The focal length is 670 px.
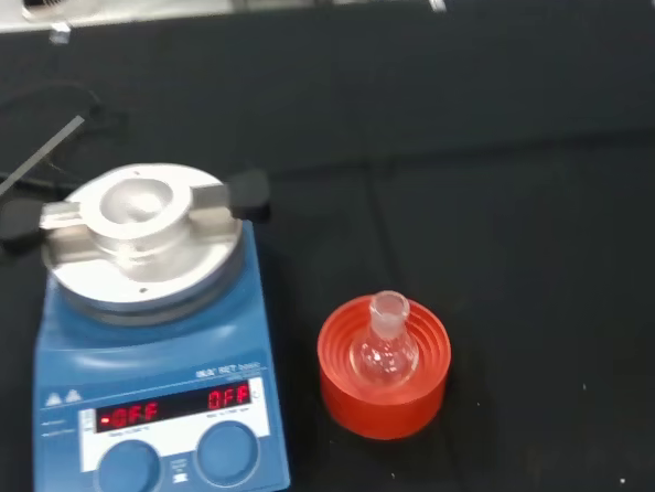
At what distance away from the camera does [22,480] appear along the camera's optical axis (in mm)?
469

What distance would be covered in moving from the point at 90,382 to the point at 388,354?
20.2 cm

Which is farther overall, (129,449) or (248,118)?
(248,118)

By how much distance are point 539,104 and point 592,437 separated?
0.41 meters

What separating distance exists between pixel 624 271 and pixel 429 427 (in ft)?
0.78

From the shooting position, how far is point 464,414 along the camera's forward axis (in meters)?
0.50

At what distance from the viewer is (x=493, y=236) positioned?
621 mm

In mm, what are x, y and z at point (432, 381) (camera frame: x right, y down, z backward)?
(73, 94, -464)

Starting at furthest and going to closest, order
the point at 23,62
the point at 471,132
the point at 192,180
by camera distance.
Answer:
the point at 23,62 > the point at 471,132 > the point at 192,180

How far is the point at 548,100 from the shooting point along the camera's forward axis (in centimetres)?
76.7

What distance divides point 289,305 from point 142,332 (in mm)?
135

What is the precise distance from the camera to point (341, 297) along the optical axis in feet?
1.88

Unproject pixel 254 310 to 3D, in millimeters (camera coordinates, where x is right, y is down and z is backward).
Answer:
(-53, 47, -487)

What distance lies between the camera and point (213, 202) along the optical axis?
19.70 inches

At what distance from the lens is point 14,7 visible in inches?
90.34

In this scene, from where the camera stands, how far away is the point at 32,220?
478 mm

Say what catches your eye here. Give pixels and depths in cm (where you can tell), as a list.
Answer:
- small clear round-bottom flask (384, 346)
- red ribbed ring stand (384, 416)
- blue magnetic stirrer (153, 349): 46.8 cm

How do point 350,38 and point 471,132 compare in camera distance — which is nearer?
point 471,132
